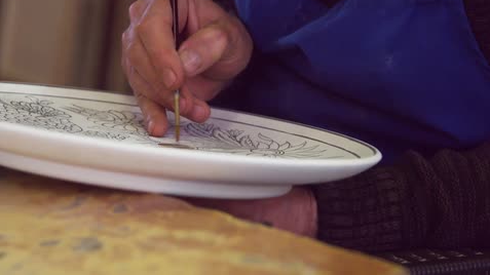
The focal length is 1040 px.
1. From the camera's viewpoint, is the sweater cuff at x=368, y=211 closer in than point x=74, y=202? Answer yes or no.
no
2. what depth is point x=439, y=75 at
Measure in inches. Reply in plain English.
From the lens, point x=439, y=75 is about 34.3 in away.
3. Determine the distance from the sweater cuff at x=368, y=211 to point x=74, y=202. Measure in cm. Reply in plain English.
The distance of the sweater cuff at x=368, y=211 from point x=74, y=202 is about 25.1 cm.
